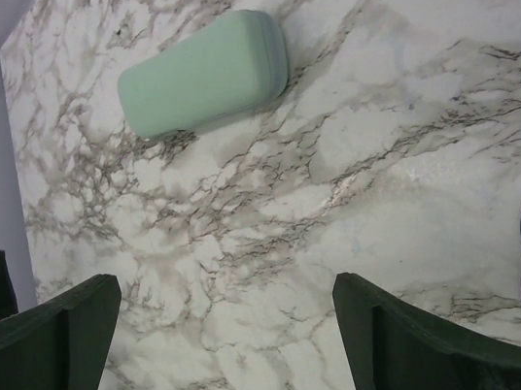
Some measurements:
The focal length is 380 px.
The real width of the pale mint-green zip case is roughly 6.7 cm.
